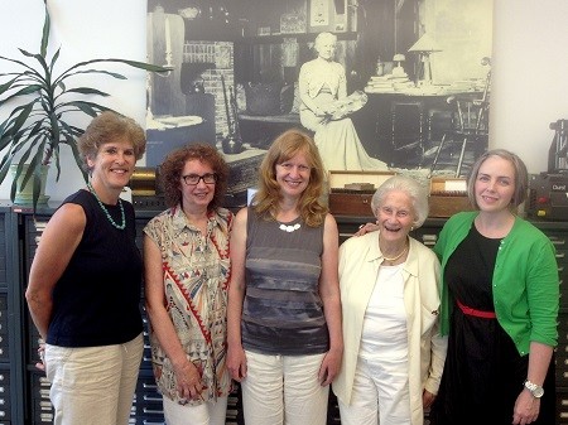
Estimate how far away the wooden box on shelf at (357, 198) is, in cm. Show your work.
Opposite edges: (328, 173), (395, 173)
Actual span ≈ 30.2 cm
Span in the image = 395 - 328 = 67 px
Focal length ≈ 540 px
Depth = focal length * actual span / span in the image = 540 * 30.2 / 67 = 243.4 cm
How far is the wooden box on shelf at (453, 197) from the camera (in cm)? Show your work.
Opposite edges: (429, 205), (471, 205)
Actual span ≈ 19.0 cm
Span in the image = 471 - 429 = 42 px
Depth = focal length * actual span / span in the image = 540 * 19.0 / 42 = 244.3 cm
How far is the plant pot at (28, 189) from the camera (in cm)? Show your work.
Opposite edges: (29, 164), (29, 205)
Actual span ≈ 19.5 cm
Span in the image = 205 - 164 = 41 px
Depth = focal length * actual span / span in the image = 540 * 19.5 / 41 = 256.8 cm
